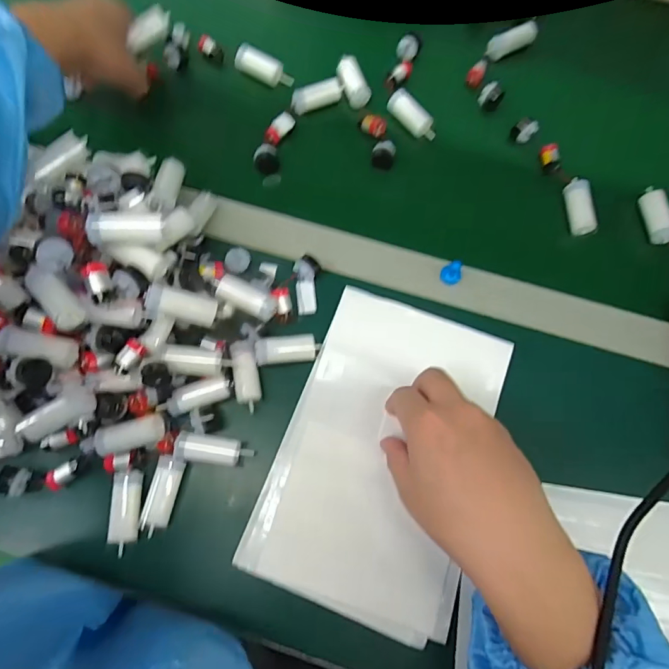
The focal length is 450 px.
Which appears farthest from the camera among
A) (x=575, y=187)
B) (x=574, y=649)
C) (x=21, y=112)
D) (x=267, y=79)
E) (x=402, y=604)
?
(x=267, y=79)

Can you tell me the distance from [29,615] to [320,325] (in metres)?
0.27

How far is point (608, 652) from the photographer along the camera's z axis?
0.728ft

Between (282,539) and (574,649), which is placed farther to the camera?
(282,539)

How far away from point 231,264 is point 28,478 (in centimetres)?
23.0

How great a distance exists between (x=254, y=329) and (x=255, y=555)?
174 mm

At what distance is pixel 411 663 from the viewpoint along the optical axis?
0.32m

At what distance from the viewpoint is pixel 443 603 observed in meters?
0.32

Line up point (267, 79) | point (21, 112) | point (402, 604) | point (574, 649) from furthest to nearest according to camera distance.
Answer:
1. point (267, 79)
2. point (402, 604)
3. point (21, 112)
4. point (574, 649)

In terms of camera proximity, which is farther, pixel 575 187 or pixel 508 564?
pixel 575 187

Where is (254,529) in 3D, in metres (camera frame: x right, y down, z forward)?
(-0.061, 0.148, 0.338)

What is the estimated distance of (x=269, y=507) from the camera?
0.34 m

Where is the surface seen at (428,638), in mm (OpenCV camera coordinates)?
(66, 215, 316)

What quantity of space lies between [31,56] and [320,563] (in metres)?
0.40

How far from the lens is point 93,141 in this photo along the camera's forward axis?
0.49 metres

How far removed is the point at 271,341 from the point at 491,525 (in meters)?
0.20

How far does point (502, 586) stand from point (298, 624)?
0.569 ft

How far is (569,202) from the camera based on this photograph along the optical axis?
432mm

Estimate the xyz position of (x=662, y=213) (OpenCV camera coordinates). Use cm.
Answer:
(31.0, -11.5, 42.2)

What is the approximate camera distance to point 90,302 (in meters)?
0.30

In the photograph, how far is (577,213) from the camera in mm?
425

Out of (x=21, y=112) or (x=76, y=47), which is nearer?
(x=21, y=112)

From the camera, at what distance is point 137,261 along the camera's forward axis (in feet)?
1.04
